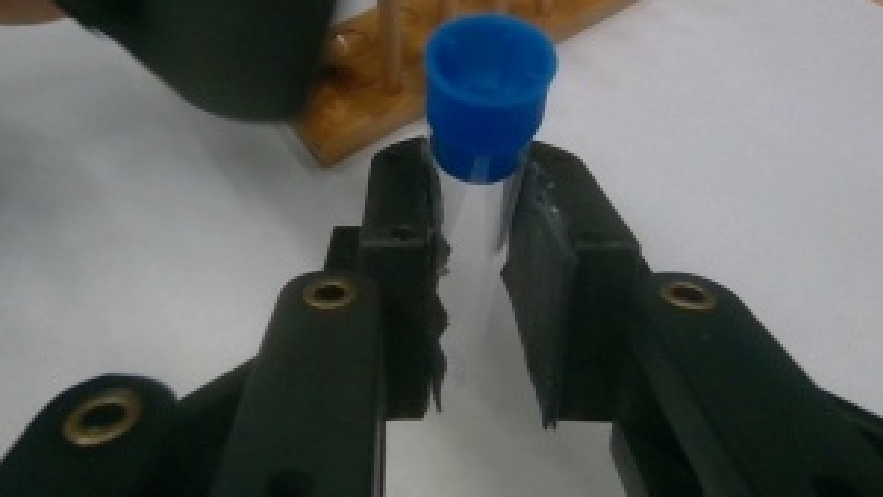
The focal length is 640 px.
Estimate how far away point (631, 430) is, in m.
0.075
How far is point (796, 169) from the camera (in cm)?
27.1
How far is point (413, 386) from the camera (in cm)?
8.1
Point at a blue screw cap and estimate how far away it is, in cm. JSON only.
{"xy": [490, 92], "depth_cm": 6.7}
